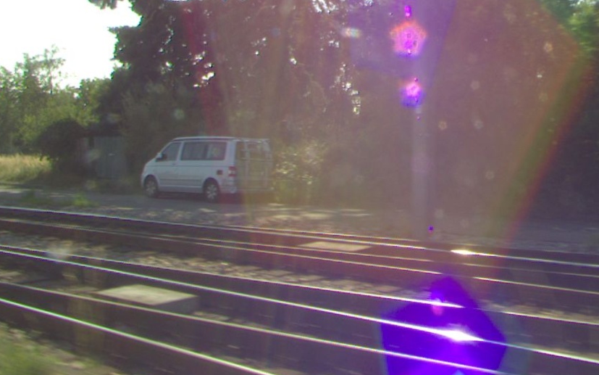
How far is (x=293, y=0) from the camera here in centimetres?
2963

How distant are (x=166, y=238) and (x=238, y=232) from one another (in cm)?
128

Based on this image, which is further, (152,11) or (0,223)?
(152,11)

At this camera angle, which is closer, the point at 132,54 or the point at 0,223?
the point at 0,223

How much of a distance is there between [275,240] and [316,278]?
133 inches

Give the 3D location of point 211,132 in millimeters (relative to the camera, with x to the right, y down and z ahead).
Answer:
(-2999, -1854, 25567)

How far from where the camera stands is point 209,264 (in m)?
10.4

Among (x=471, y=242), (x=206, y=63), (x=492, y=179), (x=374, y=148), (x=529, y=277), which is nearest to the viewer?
(x=529, y=277)

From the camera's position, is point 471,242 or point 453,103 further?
point 453,103

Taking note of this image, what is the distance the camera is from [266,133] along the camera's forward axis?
25280 mm

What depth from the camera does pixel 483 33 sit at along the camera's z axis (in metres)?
16.2

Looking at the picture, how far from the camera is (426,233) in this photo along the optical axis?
477 inches

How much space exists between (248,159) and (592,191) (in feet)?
33.2

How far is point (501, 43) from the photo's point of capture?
52.2 ft

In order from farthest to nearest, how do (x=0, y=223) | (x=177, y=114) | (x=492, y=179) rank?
(x=177, y=114)
(x=492, y=179)
(x=0, y=223)

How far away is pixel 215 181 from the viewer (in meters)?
22.3

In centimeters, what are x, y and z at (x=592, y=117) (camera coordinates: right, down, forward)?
(652, -149, 1508)

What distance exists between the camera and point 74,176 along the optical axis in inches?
1351

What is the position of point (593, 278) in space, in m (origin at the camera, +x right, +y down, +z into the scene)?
(3.18, 0.97, 7.40)

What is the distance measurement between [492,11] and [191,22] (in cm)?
2109

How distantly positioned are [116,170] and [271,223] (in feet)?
67.1

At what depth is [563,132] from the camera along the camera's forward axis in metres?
17.3

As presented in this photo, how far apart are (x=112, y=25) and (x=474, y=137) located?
2778 cm
